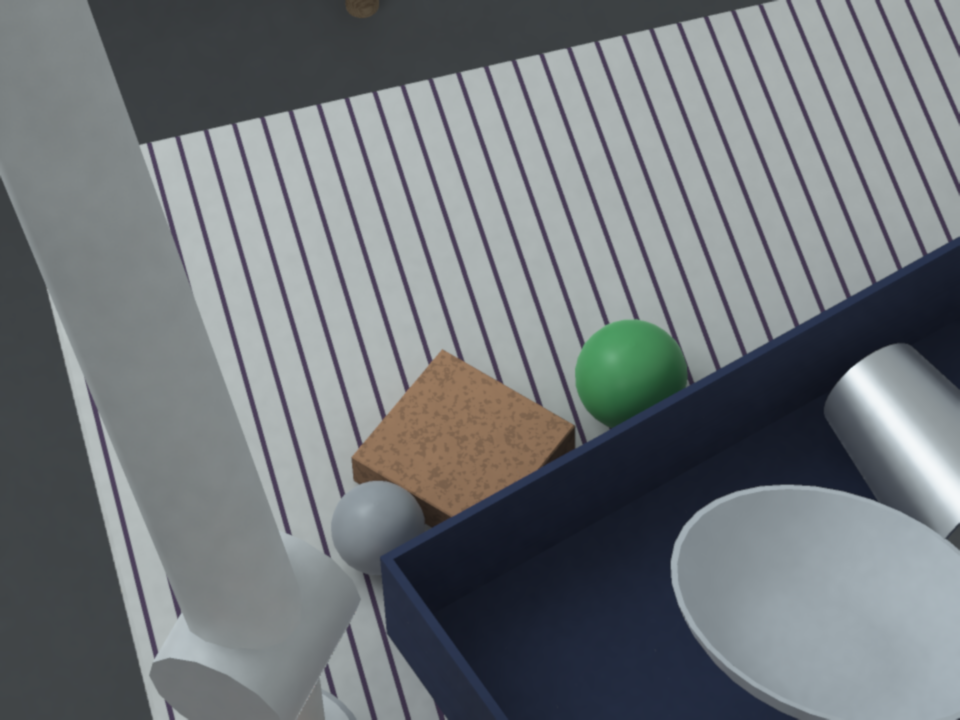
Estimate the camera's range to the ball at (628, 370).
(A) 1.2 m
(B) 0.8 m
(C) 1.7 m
(C) 1.7 m
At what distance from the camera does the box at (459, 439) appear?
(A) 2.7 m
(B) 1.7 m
(B) 1.7 m
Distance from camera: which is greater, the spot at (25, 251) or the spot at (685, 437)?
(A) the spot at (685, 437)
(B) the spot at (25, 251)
(B) the spot at (25, 251)
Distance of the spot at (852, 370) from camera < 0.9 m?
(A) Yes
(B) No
(B) No
